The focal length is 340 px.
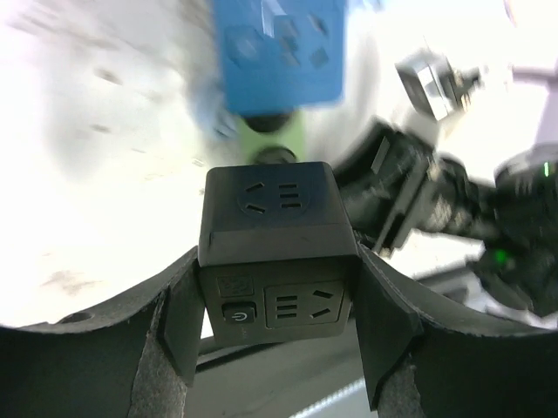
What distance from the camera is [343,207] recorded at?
14.0 cm

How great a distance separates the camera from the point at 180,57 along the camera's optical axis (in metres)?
0.241

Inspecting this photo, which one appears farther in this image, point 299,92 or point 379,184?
point 379,184

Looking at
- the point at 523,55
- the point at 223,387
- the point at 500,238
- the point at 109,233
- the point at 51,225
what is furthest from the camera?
the point at 523,55

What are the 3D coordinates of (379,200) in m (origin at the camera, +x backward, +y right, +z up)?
(-0.256, 0.072, 0.007)

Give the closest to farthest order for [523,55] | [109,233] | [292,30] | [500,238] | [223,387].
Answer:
[292,30]
[109,233]
[500,238]
[223,387]
[523,55]

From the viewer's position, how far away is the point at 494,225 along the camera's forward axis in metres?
0.280

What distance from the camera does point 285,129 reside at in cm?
24.2

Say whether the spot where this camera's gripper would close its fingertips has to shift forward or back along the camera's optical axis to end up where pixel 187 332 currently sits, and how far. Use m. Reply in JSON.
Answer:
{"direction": "back", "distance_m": 0.038}

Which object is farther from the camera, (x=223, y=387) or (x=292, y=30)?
(x=223, y=387)

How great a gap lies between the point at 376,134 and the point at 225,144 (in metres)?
0.127

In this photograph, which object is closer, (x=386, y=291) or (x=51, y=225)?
(x=386, y=291)

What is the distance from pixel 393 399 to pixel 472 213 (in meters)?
0.229

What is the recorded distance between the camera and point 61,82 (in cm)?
20.6

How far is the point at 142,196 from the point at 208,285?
15.8cm

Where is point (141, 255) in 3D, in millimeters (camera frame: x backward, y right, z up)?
(-264, -110, -35)

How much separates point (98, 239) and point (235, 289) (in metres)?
0.166

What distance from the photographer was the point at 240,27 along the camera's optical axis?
0.501 ft

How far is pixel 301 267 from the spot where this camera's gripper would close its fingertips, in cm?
3.0

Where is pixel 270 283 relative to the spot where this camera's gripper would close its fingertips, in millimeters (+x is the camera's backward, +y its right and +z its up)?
(25, -3, -8)

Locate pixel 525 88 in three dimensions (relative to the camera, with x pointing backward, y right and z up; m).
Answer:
(-0.569, 0.407, 0.206)

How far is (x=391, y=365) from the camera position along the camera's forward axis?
9.4 cm

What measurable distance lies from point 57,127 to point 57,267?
0.311 ft

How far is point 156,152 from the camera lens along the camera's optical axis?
250 mm

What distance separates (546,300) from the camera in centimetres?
27.3

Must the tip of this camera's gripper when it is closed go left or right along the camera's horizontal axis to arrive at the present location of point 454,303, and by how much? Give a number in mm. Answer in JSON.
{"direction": "right", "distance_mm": 45}

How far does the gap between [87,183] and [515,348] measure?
24.9 cm
